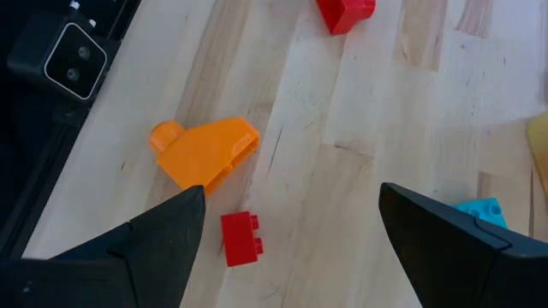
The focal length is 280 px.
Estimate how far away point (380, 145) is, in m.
0.229
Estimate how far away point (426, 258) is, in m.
0.080
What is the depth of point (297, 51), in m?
0.246
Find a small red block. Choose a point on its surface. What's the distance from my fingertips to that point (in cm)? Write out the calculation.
Where the fingertips would meet: pixel (299, 200), depth: about 10.9 cm
Small red block: pixel (238, 222), depth: about 17.9 cm
Forward = object depth - fingertip depth = 17.9 - 10.9 = 7.0 cm
Right of the fingertips: about -3.2 cm
Down from the fingertips: about 2.6 cm
Straight-line distance = sqrt(forward^2 + right^2 + down^2) = sqrt(7.0^2 + (-3.2)^2 + 2.6^2) = 8.1 cm
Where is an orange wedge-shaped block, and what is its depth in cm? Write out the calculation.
Pixel: (202, 151)
Edges: (169, 174), (225, 119)
Size in the image = sqrt((225 - 169)^2 + (174 - 119)^2) = 78 px
Physical size: about 5.3 cm
Depth = focal length * physical size / size in the image = 280 * 5.3 / 78 = 19.0 cm
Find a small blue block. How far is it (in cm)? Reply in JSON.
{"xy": [484, 209], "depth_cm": 20.0}
